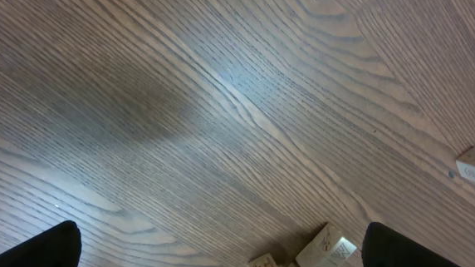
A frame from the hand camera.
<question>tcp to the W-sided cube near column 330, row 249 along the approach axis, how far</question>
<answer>15 cm</answer>
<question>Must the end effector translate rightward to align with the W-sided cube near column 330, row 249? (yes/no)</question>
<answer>Yes</answer>
